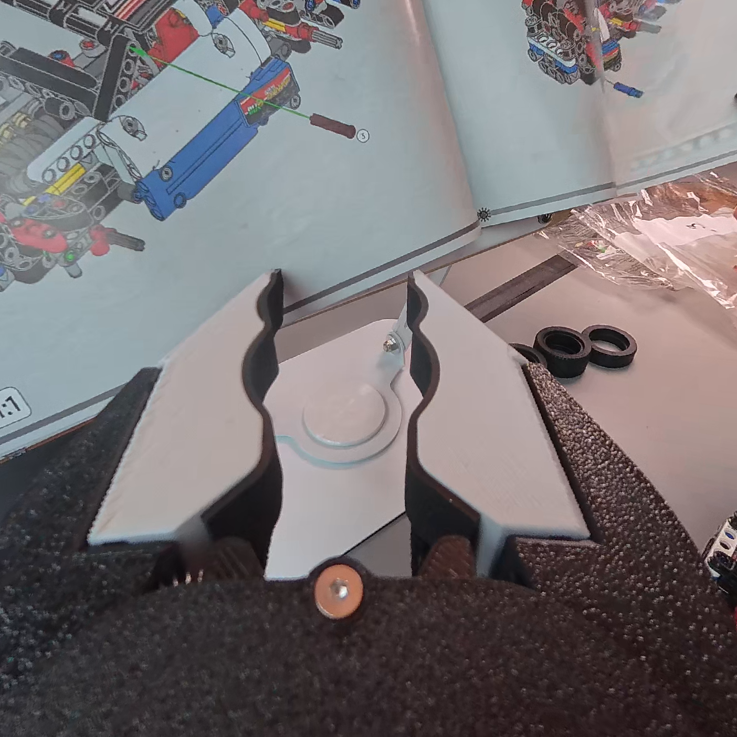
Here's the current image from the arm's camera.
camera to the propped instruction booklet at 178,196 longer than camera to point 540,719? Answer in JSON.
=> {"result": true}
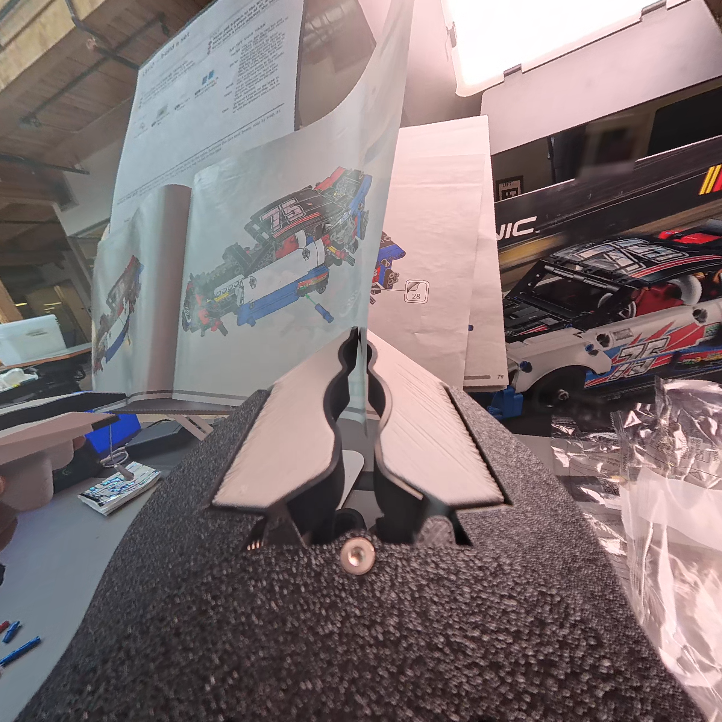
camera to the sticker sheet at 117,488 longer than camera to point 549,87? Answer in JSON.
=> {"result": true}
